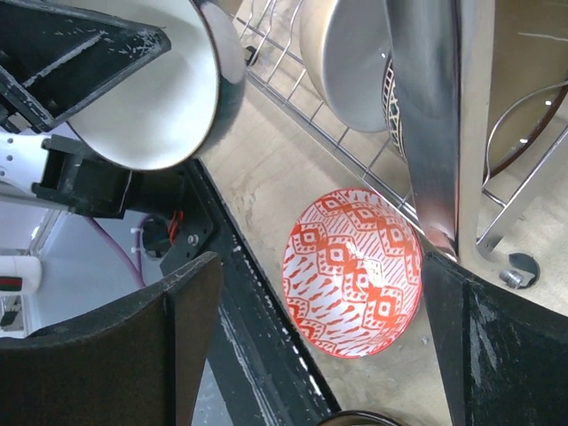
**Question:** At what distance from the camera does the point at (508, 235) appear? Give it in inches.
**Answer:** 9.6 inches

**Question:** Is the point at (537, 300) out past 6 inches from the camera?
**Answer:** yes

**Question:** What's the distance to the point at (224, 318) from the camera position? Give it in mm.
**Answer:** 419 millimeters

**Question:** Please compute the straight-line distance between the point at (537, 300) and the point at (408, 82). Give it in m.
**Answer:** 0.213 meters

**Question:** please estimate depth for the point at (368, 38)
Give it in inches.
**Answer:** 8.0 inches

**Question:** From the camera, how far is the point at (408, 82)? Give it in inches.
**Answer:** 3.2 inches

